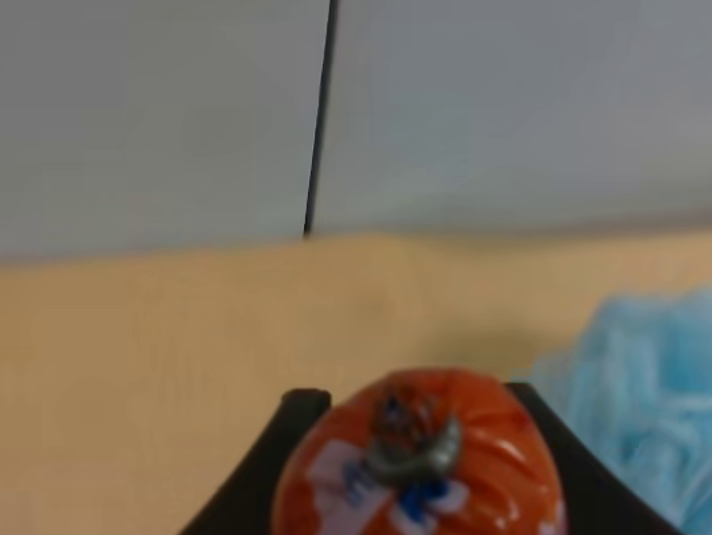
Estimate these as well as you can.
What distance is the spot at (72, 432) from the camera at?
33.9 centimeters
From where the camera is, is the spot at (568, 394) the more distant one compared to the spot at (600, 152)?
No
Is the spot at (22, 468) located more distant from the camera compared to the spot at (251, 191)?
No
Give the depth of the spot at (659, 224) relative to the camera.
50.0 centimeters
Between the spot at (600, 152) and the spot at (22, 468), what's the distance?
31.8 centimeters
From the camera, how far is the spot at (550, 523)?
8.1 centimeters
